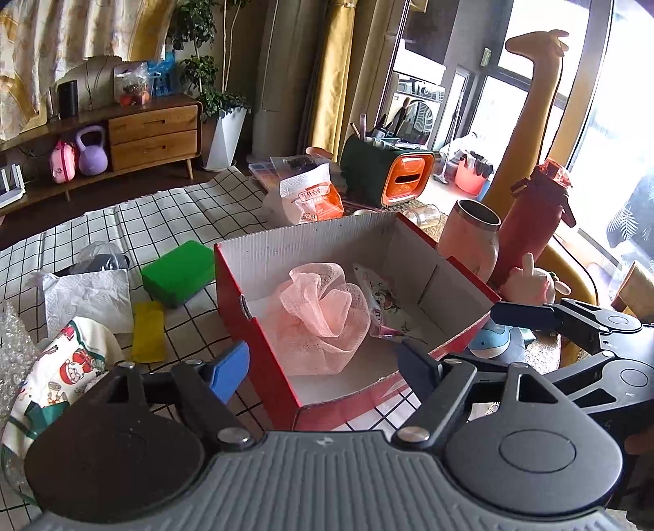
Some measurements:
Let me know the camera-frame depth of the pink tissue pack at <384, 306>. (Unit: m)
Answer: Close to 0.395 metres.
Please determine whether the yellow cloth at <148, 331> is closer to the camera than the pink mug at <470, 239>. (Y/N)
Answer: Y
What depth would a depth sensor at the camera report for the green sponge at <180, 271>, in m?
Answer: 0.374 metres.
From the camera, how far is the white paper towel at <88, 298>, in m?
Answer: About 0.296 metres from the camera.
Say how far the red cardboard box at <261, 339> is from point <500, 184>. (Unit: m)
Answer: Around 1.105 metres.
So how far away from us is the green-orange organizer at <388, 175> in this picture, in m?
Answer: I'd say 0.597 metres.
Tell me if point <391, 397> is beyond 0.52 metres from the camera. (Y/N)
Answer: N
